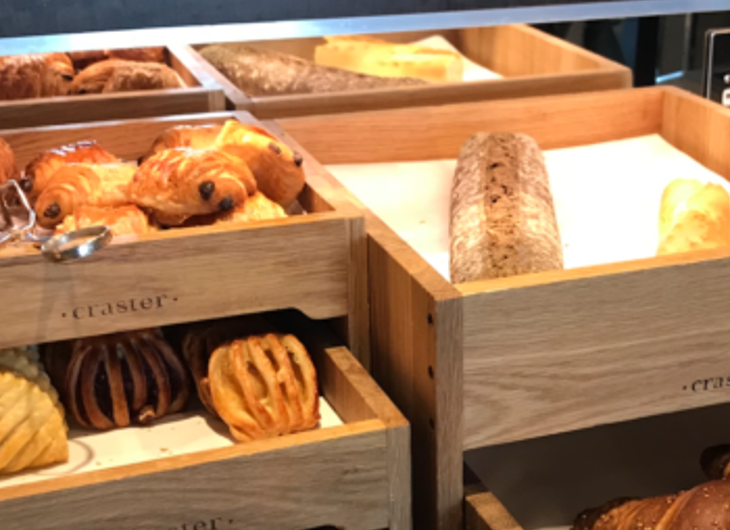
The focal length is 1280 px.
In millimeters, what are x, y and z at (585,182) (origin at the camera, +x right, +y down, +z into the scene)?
(257, -96, 1491)

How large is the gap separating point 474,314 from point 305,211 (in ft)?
0.93

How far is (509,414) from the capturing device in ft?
3.52

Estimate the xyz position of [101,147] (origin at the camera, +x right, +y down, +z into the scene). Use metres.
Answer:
(-0.26, -0.12, 1.32)

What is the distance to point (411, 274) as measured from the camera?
42.2 inches

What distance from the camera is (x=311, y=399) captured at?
1126mm

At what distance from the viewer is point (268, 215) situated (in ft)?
3.79

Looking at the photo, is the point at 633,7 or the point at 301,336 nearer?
the point at 633,7

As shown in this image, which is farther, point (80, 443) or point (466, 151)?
point (466, 151)

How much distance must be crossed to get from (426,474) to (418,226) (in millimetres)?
380

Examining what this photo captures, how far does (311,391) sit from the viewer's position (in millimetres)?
1132

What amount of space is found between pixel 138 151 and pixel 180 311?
12.2 inches

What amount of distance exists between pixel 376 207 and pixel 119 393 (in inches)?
15.8

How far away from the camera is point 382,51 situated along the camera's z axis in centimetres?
204

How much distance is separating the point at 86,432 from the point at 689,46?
3.86 meters

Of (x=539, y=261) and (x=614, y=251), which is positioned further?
(x=614, y=251)

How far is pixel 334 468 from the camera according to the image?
1035 millimetres

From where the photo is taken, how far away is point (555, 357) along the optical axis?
1065 millimetres

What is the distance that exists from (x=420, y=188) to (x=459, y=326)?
1.50 feet

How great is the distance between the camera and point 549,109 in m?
1.57

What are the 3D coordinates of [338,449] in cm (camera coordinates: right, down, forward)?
(-2, 15, 103)
